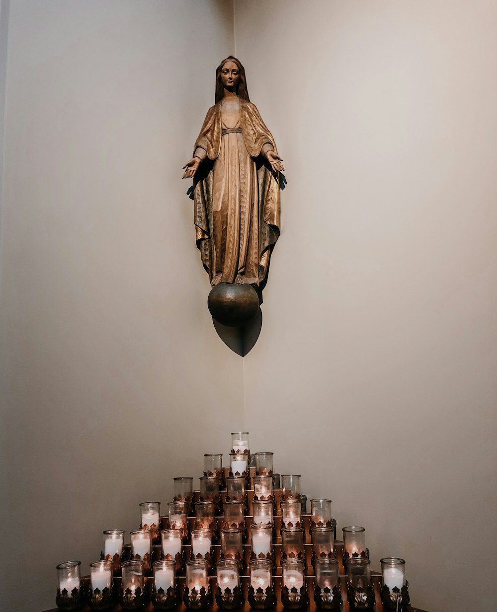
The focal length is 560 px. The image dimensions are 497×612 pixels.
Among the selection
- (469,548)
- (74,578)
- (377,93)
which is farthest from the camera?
(377,93)

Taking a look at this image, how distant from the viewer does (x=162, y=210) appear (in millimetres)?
3420

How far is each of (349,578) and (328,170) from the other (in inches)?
87.2

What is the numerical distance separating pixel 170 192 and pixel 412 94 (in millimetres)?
1505

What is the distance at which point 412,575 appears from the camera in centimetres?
262

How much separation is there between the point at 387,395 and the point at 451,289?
0.62 meters

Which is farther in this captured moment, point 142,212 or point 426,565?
point 142,212

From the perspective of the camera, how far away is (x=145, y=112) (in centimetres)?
342

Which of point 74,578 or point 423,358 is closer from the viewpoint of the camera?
point 74,578

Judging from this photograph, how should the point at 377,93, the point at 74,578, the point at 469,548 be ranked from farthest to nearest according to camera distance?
1. the point at 377,93
2. the point at 469,548
3. the point at 74,578

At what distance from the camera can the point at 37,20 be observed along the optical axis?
113 inches

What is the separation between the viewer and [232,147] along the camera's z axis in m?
3.48

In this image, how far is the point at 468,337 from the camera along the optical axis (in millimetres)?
2566

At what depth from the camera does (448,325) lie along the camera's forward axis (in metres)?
2.65

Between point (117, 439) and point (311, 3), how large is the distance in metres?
2.87

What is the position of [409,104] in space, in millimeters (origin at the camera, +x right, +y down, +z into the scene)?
(836, -1046, 2928)

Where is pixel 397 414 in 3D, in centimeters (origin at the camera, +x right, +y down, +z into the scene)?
(74, 54, 280)

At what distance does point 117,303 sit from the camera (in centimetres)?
306

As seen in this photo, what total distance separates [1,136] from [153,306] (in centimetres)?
118

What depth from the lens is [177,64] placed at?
3.67 m

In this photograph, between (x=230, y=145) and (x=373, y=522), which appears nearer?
(x=373, y=522)

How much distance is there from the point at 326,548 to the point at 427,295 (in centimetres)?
127

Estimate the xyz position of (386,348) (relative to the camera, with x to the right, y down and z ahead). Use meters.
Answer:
(0.71, 0.22, 2.90)
